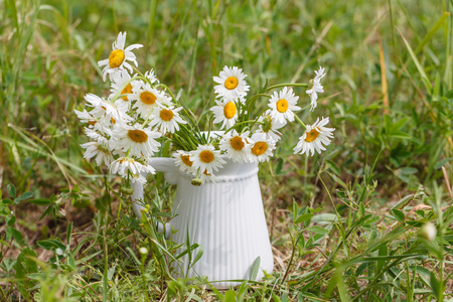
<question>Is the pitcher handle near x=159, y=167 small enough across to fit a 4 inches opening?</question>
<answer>Yes</answer>
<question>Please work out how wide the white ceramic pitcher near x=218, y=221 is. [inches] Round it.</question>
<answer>Side to side, the width of the white ceramic pitcher near x=218, y=221 is about 6 inches.</answer>
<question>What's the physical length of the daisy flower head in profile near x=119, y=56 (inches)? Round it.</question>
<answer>The maximum extent of the daisy flower head in profile near x=119, y=56 is roughly 2 inches.</answer>
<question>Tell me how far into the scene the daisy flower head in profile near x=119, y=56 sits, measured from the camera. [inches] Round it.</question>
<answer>The daisy flower head in profile near x=119, y=56 appears at a camera distance of 32 inches.</answer>
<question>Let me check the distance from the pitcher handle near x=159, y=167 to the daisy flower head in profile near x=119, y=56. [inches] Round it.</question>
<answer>The Euclidean distance from the pitcher handle near x=159, y=167 to the daisy flower head in profile near x=119, y=56 measures 6 inches.</answer>
